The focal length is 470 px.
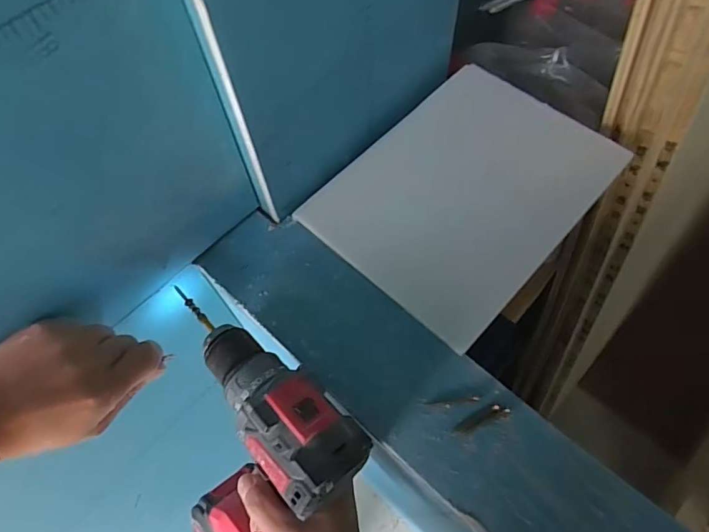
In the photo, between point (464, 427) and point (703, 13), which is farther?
point (703, 13)

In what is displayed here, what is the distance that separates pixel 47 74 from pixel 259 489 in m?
0.29

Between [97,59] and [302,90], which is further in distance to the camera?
[302,90]

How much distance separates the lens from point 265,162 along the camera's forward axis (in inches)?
14.59

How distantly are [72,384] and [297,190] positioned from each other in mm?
227

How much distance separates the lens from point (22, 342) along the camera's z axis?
0.30 m

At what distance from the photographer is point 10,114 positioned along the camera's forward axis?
23.0 cm

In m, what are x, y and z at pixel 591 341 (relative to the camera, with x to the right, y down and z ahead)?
(0.673, 0.216, 1.352)

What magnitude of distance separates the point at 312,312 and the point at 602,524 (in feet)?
0.82

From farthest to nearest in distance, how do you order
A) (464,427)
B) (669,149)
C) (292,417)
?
(669,149) → (464,427) → (292,417)

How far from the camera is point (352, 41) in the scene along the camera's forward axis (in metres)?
0.36

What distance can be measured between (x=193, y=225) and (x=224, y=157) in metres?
0.07

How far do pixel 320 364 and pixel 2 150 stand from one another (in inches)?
9.63

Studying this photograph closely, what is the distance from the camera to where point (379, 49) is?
0.39m

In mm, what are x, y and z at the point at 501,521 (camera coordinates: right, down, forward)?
(98, 170, 315)

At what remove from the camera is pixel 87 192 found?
0.948 ft

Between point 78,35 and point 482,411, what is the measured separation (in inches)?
13.36

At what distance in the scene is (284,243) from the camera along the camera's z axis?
42.3 centimetres

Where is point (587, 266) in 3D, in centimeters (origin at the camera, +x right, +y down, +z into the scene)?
(32.5, 0.0, 66.3)

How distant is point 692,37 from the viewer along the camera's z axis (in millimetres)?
397

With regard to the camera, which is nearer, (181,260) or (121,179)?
(121,179)

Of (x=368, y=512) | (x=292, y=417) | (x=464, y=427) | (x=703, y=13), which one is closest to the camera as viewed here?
(x=292, y=417)

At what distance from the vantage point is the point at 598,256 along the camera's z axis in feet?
2.09
